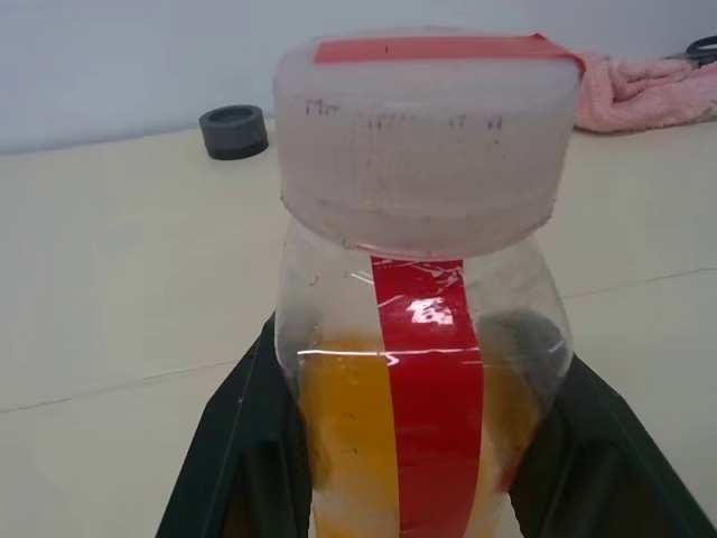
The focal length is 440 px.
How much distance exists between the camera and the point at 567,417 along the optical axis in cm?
6.3

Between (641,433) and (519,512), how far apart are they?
23mm

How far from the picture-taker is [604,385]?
0.071 metres

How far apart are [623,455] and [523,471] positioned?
0.015 meters

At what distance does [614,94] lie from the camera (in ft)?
1.341

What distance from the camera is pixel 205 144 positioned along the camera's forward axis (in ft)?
1.416

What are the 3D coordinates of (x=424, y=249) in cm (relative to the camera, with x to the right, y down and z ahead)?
(0.9, -0.3, 6.1)

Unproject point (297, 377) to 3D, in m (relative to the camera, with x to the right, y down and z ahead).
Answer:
(-0.009, 0.015, 0.064)

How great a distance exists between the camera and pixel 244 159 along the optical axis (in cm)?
42.7

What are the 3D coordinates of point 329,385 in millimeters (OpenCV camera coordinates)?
(-4, 15, 60)

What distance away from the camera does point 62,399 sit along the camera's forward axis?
0.214 meters

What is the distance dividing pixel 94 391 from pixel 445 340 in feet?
0.715

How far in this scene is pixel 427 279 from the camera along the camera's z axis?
0.063 metres

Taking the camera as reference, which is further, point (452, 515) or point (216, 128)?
point (216, 128)

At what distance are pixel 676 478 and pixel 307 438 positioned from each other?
0.051 m

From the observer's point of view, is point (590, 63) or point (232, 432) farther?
point (590, 63)

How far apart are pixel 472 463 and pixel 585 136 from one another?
0.429m

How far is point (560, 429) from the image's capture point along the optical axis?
64 millimetres

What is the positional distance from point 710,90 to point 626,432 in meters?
0.485

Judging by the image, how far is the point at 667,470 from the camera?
6.0 centimetres

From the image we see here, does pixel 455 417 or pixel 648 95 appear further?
pixel 648 95
